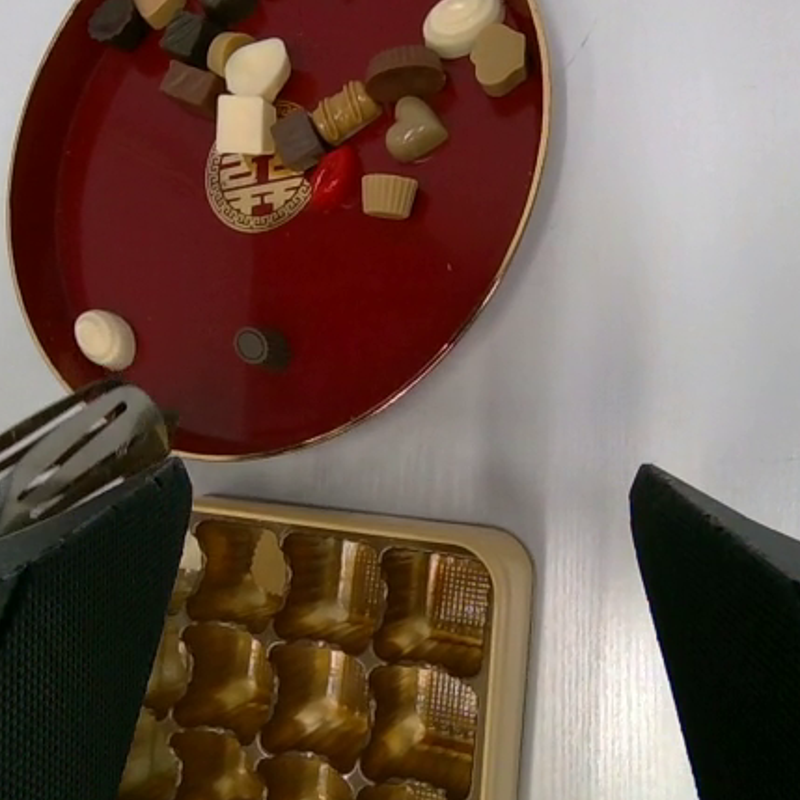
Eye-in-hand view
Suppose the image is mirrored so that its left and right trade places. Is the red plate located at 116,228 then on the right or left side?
Right.
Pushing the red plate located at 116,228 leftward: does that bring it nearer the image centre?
No.
